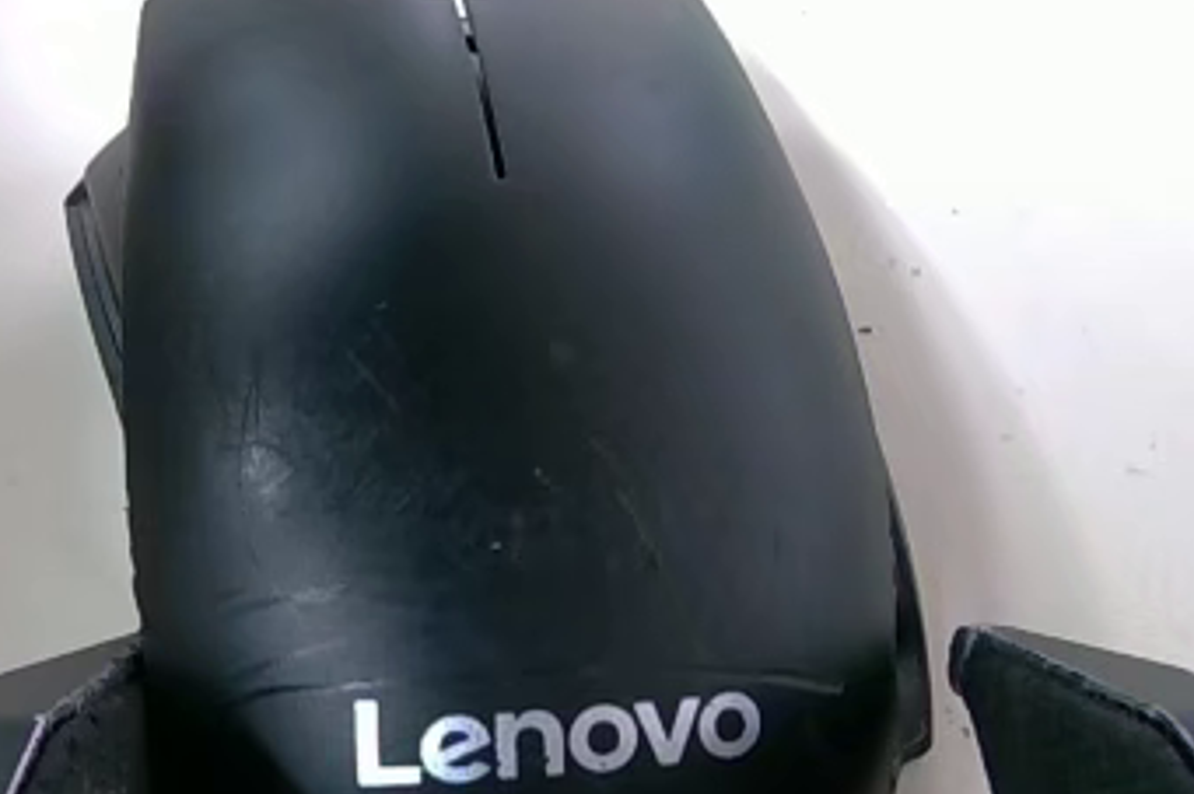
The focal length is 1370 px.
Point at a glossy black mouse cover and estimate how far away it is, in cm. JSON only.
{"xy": [526, 578], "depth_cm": 9.4}
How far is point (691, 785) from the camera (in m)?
0.092
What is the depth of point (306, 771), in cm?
9.1
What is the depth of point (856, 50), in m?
0.159
